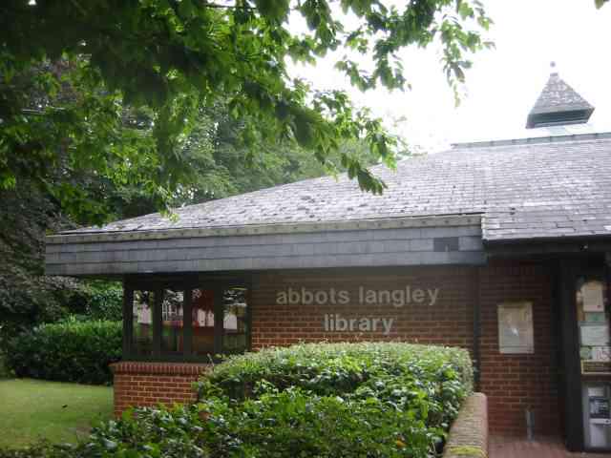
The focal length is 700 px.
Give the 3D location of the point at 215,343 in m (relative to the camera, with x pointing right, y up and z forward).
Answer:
(-1.36, -1.73, 10.59)

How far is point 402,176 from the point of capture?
12.5 metres

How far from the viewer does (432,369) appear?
18.9 ft

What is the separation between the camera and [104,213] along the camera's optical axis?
25.9 feet

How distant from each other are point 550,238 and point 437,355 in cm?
241

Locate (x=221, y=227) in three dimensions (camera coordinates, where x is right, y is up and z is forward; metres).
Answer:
(-1.20, 0.02, 10.06)

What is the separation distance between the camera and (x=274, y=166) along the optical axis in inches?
1035

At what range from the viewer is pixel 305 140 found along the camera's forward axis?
4859 mm

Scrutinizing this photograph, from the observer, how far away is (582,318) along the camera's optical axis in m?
8.59

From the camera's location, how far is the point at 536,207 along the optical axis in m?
9.11

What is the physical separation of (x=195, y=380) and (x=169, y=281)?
1.64 metres

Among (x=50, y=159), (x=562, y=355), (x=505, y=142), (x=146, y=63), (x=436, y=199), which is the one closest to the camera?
(x=146, y=63)

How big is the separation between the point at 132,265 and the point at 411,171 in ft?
17.5

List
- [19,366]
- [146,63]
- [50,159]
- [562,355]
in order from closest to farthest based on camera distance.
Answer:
1. [146,63]
2. [50,159]
3. [562,355]
4. [19,366]

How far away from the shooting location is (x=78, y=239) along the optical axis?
10.8 meters

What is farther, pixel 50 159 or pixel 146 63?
pixel 50 159

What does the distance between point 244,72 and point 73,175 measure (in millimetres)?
13997

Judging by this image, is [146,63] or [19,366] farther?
[19,366]

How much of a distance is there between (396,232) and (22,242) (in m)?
10.2

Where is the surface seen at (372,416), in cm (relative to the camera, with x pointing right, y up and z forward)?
(39, -108, 404)

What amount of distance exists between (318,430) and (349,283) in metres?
6.52

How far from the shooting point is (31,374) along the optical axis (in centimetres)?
1814

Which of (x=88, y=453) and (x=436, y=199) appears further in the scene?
(x=436, y=199)
